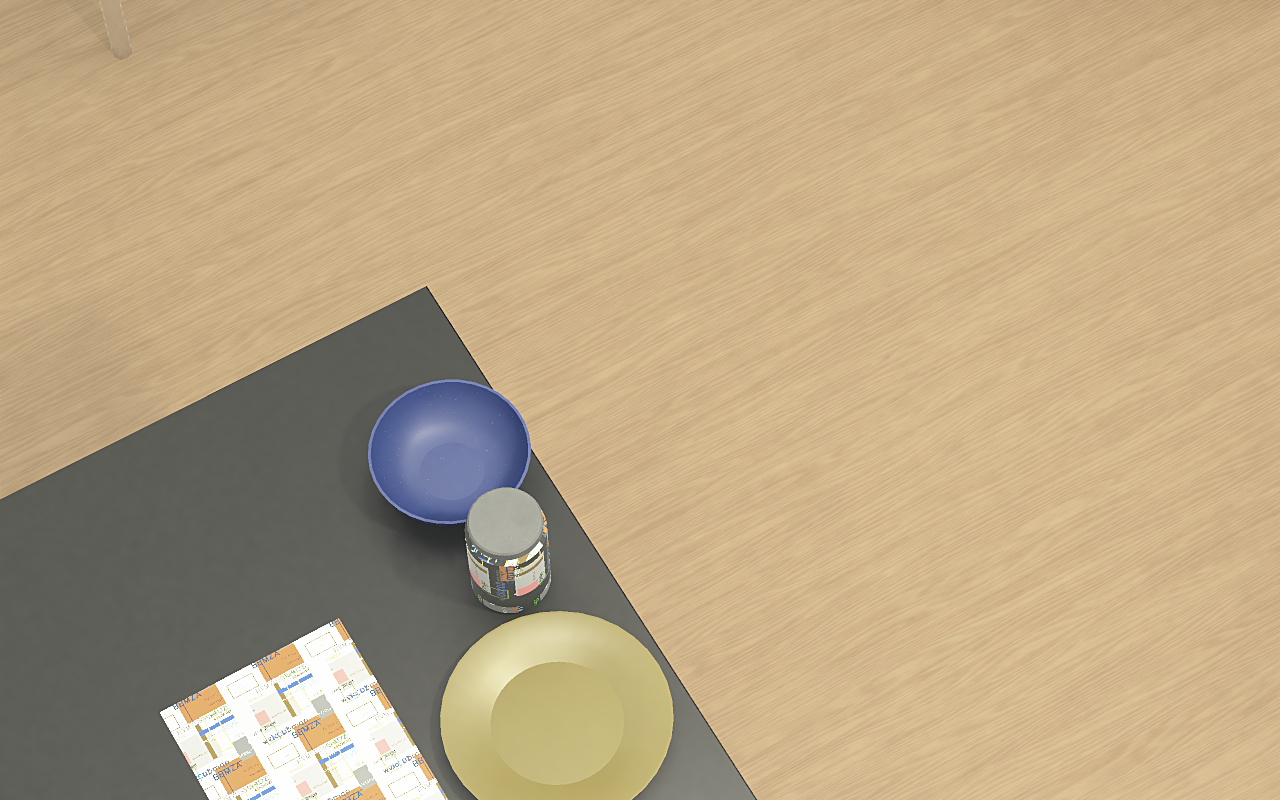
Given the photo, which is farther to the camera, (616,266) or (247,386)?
(616,266)

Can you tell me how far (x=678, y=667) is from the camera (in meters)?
4.591

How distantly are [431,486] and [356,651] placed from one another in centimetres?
20.5

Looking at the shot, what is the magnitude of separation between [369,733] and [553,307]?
1.300 meters

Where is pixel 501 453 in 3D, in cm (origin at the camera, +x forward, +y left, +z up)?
(379.1, 14.8, -5.7)

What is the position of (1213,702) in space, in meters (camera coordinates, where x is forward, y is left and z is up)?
(4.557, -0.738, -0.389)

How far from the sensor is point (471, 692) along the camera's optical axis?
11.997 feet

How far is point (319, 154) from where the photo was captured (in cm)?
497.5

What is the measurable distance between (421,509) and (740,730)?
36.26 inches

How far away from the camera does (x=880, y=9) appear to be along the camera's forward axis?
16.666ft

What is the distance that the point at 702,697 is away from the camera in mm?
4570

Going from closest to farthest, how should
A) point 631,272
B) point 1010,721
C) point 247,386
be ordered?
point 247,386 → point 1010,721 → point 631,272

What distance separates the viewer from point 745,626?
4.617m

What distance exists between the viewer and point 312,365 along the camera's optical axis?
12.658 feet

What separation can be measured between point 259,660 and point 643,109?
153.3 centimetres

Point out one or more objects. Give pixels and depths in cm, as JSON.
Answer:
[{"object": "jar", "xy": [508, 550], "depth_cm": 359.4}]

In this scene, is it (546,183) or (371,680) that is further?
(546,183)

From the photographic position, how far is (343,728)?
11.982ft
